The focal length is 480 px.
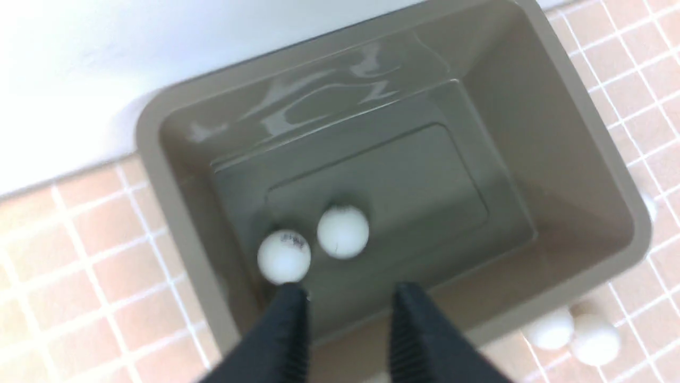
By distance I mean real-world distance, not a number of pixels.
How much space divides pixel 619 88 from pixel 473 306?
0.903 ft

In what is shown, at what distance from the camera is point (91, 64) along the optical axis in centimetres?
24.7

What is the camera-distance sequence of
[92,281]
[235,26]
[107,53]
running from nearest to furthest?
[107,53], [235,26], [92,281]

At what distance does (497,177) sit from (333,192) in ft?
0.475

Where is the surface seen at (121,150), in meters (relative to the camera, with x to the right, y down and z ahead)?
(-0.166, -0.036, 0.363)

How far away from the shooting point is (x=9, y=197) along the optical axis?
1.150ft

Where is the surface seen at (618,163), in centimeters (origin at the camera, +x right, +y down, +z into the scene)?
(19.3, -2.4, 33.8)

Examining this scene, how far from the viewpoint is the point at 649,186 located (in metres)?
0.441

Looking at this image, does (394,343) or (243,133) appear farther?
(243,133)

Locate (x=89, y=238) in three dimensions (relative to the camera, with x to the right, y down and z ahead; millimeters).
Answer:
(-186, 30, 354)

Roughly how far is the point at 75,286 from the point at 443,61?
335 mm

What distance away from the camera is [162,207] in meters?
0.278

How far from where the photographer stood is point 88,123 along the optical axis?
305 millimetres

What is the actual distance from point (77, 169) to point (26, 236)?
0.059 metres

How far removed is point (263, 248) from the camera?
344mm

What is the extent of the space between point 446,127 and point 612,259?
16.6 centimetres

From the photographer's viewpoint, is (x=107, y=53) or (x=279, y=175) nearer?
(x=107, y=53)

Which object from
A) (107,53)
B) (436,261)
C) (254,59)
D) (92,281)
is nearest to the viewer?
(107,53)

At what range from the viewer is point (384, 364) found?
0.301 m

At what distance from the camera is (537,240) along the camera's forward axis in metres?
0.409

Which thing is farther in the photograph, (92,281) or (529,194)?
(529,194)

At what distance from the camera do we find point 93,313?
0.345 meters

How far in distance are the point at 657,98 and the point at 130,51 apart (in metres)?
0.463
